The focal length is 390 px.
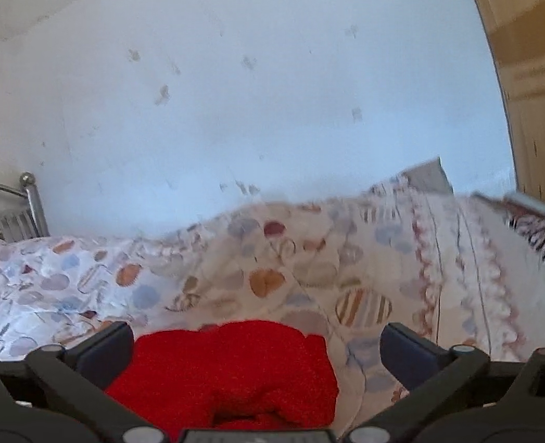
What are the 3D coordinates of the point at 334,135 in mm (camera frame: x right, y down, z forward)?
(243, -337, 1473)

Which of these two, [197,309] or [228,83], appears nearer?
[197,309]

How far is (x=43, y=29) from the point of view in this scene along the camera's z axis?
163.3 cm

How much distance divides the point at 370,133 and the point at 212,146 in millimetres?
646

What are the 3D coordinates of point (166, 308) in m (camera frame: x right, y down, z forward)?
(-0.182, 0.151, 0.638)

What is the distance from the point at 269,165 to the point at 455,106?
2.591ft

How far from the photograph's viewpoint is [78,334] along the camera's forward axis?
24.60 inches

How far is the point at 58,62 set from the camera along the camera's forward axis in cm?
165.3

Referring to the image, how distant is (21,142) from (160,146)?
928mm

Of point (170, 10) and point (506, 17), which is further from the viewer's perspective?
point (170, 10)

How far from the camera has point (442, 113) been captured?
1360 millimetres

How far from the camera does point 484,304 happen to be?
17.07 inches

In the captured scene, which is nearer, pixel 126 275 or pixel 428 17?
pixel 126 275

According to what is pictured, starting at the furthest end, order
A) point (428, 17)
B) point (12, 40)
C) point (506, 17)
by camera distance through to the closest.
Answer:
point (12, 40) → point (428, 17) → point (506, 17)

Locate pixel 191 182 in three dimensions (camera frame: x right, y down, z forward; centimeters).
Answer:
(-34.8, -17.0, 164.2)

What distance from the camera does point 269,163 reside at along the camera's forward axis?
1.553m

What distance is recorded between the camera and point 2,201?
1.639 m

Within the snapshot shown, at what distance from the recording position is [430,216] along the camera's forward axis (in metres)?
0.693

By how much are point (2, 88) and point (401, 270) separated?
87.48 inches

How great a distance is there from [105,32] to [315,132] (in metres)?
1.117

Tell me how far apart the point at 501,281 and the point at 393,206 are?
0.344m

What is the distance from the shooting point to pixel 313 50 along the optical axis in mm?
1419

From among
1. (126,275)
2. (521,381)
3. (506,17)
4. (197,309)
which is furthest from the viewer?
(506,17)
